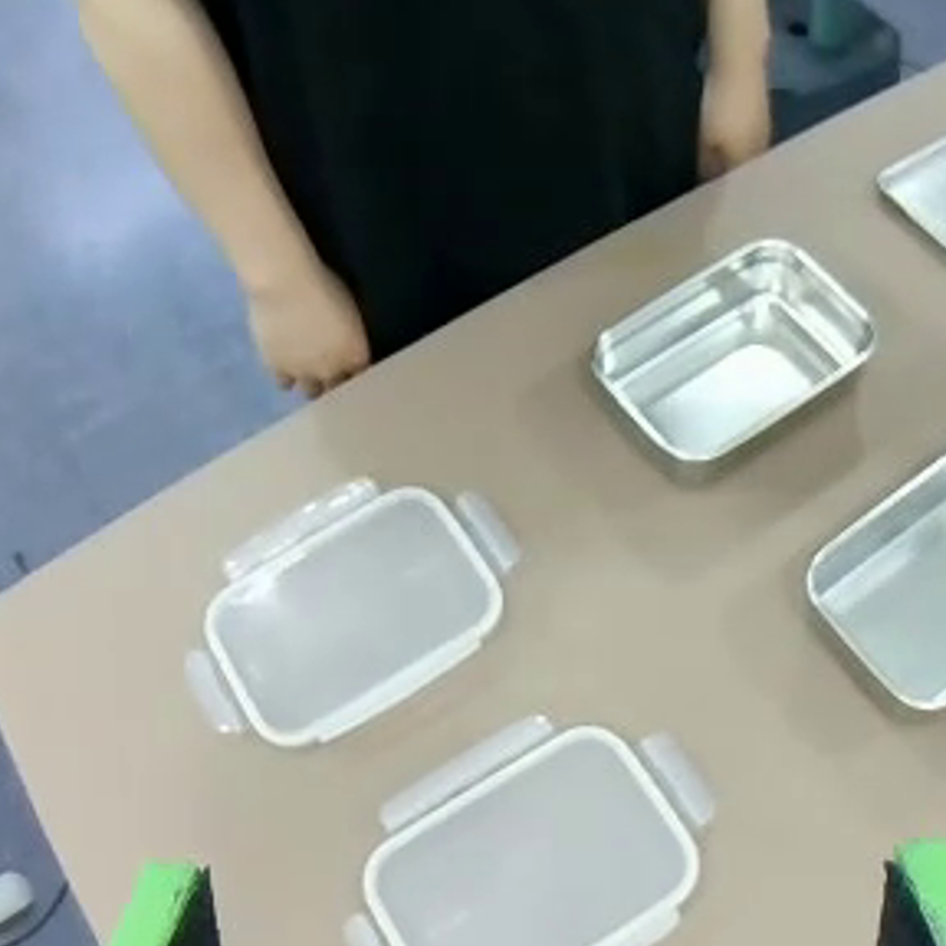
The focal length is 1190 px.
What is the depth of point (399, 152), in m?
0.81
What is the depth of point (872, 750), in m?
0.73
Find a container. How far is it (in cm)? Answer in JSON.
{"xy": [349, 602], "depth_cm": 79.2}
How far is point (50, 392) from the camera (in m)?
2.02
